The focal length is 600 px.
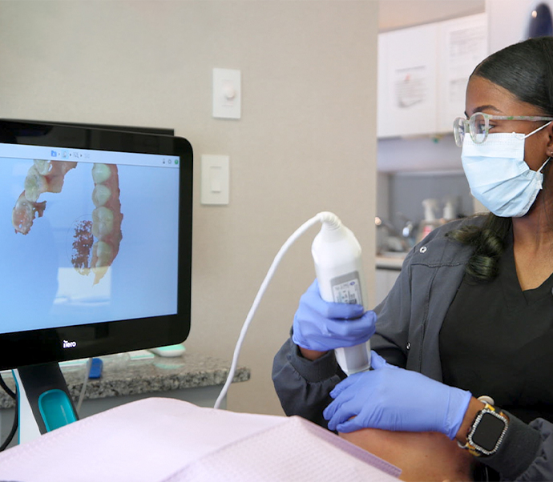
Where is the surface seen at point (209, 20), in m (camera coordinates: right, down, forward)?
(-0.18, -0.61, 1.66)

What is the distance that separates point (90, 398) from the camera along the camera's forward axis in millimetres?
1091

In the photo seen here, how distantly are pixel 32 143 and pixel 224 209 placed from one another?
2.90 ft

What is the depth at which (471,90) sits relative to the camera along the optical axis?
4.03ft

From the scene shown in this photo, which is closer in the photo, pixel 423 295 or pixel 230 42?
pixel 423 295

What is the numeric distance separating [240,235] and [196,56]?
508mm

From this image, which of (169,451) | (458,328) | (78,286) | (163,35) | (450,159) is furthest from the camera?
(450,159)

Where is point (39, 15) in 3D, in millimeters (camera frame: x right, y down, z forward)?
(-591, -563, 1508)

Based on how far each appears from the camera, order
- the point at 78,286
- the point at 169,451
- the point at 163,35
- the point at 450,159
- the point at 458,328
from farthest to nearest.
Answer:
the point at 450,159, the point at 163,35, the point at 458,328, the point at 78,286, the point at 169,451

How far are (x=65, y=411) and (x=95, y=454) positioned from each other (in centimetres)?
33

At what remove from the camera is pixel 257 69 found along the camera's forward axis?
5.67 feet

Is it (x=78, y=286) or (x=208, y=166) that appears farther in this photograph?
(x=208, y=166)

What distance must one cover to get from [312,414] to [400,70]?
11.6 feet

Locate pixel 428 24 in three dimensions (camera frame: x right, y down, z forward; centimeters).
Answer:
(102, -146, 407)

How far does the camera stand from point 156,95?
162cm

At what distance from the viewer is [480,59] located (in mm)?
3826

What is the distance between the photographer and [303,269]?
70.9 inches

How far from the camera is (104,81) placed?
1.57 metres

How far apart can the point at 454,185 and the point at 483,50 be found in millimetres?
909

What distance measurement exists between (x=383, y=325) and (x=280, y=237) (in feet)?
1.88

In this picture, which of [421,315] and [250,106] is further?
[250,106]

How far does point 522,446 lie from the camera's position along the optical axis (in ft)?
3.01

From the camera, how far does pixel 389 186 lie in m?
4.54
